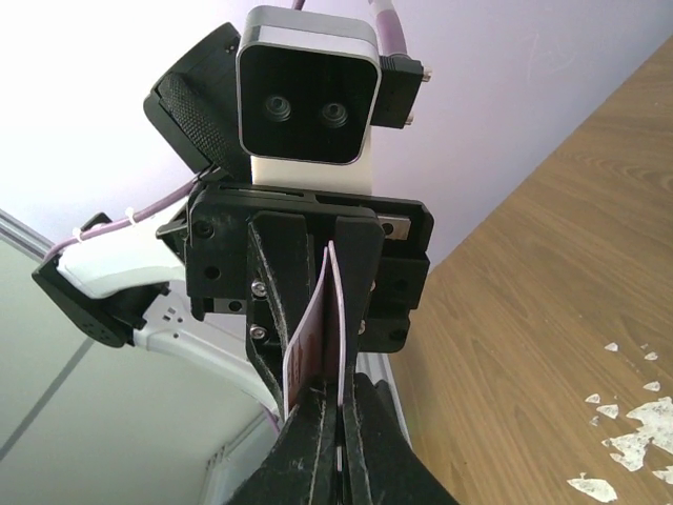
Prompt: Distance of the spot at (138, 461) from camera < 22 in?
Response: no

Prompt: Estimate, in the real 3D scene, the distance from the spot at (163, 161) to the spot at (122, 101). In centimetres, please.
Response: 10.6 cm

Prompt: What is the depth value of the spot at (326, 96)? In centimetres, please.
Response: 12.4 cm

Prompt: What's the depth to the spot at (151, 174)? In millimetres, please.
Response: 688 mm

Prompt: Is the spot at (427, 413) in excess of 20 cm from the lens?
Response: yes

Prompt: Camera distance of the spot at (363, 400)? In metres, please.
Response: 0.075 m

